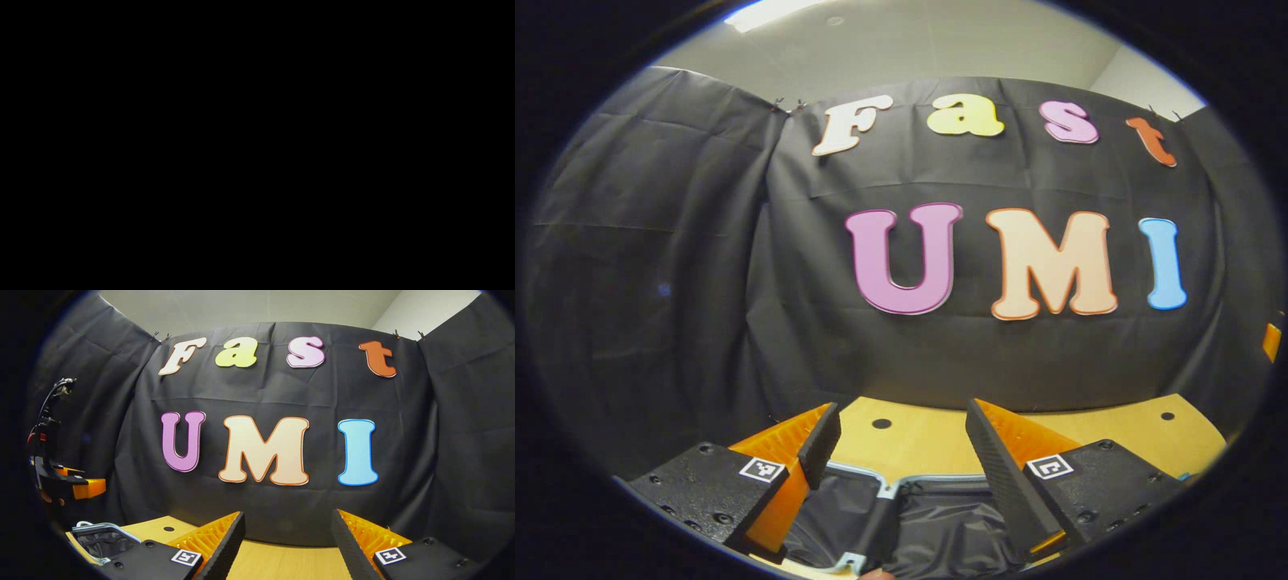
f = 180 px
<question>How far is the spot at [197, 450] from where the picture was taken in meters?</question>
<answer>0.752</answer>
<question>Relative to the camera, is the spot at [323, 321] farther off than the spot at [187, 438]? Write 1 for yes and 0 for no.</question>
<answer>1</answer>
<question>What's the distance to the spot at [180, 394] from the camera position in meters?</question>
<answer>0.871</answer>
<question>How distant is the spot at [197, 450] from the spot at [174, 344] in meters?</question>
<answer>0.965</answer>
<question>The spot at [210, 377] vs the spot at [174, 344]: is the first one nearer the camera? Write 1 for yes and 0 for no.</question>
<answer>1</answer>
